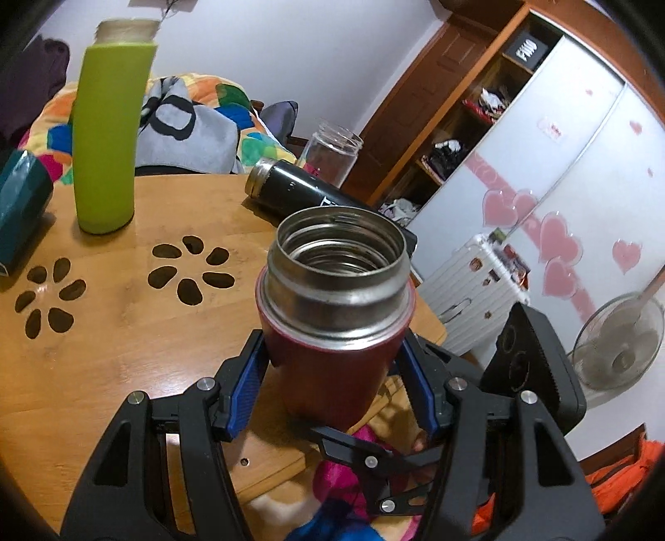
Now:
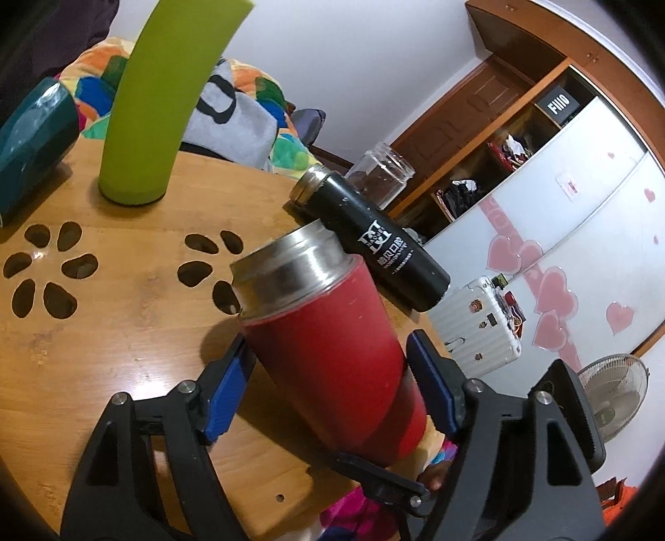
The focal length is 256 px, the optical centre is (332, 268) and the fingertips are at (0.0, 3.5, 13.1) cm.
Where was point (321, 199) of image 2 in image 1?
[271, 189]
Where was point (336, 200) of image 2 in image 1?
[284, 187]
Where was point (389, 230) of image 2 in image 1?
[340, 203]
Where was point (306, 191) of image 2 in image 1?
[257, 184]
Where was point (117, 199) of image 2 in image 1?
[94, 231]
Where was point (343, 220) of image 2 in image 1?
[294, 204]
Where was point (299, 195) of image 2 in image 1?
[251, 189]
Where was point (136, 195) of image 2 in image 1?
[108, 224]
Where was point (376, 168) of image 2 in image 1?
[322, 146]
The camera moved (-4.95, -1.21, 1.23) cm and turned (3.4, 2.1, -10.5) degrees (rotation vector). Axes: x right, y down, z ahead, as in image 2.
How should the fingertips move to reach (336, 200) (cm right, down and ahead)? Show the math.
Match in image 1: (284, 187)
Lens distortion: small
Without the rotation = (284, 187) rotated by (-3.4, -2.1, 10.5) degrees = (289, 195)
Shift in x = 289 - 336 = -47 px
Pixels from centre = 289 - 332 = -43 px
Depth = (focal length * move right - pixels from centre * move ahead) / shift = (256 * (-4.95) - (-43) * 1.23) / (-47) = (-1267.2 - (-52.89)) / (-47) = -1214.31 / (-47) = 25.8 cm
Right of the camera ~ 0.3 cm
Down from the camera ~ -7.0 cm
Offset = (right, down, depth) - fingertips = (0.3, -7.0, 25.8) - (0.0, 3.5, 13.1) = (0.3, -10.5, 12.7) cm
Would closing now pinch that exact spot? no
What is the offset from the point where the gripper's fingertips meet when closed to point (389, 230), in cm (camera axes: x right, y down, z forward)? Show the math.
Match in image 1: (340, 203)
Lens distortion: small
Without the rotation = (340, 203) rotated by (-3.4, -2.1, 10.5) degrees = (341, 221)
Shift in x = 341 - 389 = -48 px
Pixels from centre = 341 - 332 = 9 px
Depth = (focal length * move right - pixels from centre * move ahead) / shift = (256 * (-4.95) - 9 * 1.23) / (-48) = (-1267.2 - 11.07) / (-48) = -1278.27 / (-48) = 26.6 cm
Right of the camera = (x - centre x) * depth / focal length = (389 - 332) * 26.6 / 256 = 5.9 cm
Down from the camera = (y - centre y) * depth / focal length = (230 - 268) * 26.6 / 256 = -3.9 cm
Offset = (right, down, depth) - fingertips = (5.9, -3.9, 26.6) - (0.0, 3.5, 13.1) = (5.9, -7.4, 13.5) cm
Would closing now pinch that exact spot? no
